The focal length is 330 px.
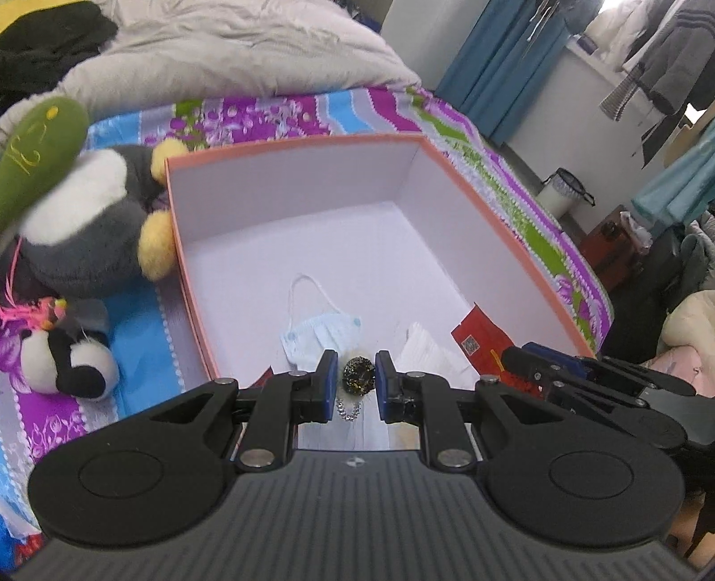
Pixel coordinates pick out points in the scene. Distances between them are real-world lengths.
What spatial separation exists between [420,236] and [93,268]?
1.266ft

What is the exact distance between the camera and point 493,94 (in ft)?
5.865

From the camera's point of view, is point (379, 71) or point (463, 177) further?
point (379, 71)

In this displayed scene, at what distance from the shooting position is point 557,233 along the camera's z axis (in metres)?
0.605

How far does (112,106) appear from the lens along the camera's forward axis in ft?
1.127

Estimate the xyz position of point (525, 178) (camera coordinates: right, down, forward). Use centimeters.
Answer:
(110.6, -67.9, 193.6)

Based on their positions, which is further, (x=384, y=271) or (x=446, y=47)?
(x=446, y=47)

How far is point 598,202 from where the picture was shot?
165.5cm

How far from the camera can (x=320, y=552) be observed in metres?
0.037

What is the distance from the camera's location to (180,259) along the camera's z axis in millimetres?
209

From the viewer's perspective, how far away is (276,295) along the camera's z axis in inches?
13.37

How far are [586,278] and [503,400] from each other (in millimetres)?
633

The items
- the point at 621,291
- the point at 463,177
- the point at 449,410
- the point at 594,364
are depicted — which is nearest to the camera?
the point at 449,410

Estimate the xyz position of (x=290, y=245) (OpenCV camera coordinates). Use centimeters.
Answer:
(-7.7, -4.1, 37.9)

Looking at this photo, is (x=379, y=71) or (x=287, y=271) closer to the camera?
(x=287, y=271)

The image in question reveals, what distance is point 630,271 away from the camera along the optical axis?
1.169m

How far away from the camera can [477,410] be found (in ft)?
0.289

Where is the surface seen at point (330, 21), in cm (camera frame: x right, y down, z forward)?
(-8.1, -79.3, 79.3)

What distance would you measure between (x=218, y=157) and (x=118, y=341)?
0.199 m

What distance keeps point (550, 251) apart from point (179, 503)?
2.128 ft

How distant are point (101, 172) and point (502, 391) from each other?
344 millimetres

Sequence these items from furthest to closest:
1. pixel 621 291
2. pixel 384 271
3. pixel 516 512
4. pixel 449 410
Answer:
pixel 621 291
pixel 384 271
pixel 449 410
pixel 516 512

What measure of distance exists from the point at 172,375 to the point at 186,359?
0.065 ft
